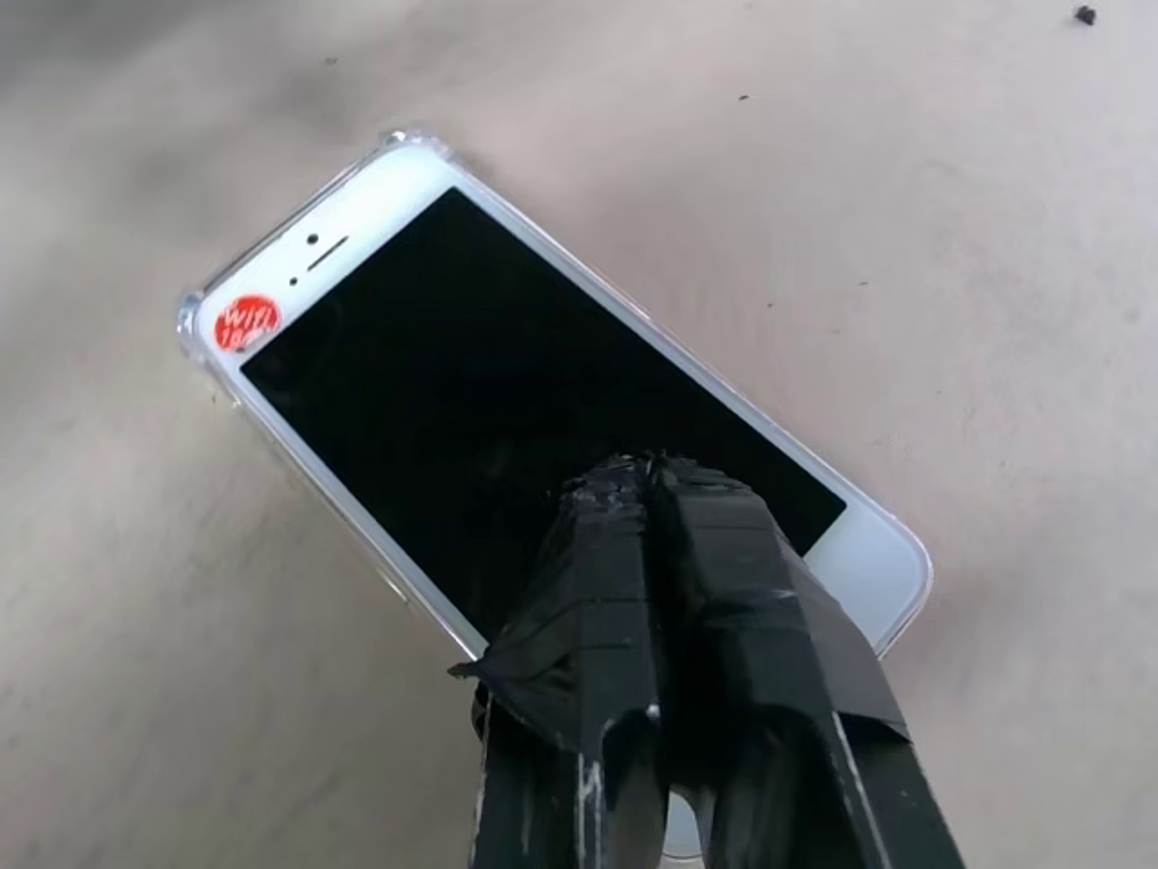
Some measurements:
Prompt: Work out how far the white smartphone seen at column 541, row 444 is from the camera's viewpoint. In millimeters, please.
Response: 112 millimeters.

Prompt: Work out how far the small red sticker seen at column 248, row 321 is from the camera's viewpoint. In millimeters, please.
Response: 121 millimeters.

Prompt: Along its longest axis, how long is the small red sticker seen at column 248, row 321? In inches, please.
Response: 0.5 inches.

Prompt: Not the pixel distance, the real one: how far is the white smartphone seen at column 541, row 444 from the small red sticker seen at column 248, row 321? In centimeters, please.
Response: 5.6 centimeters.

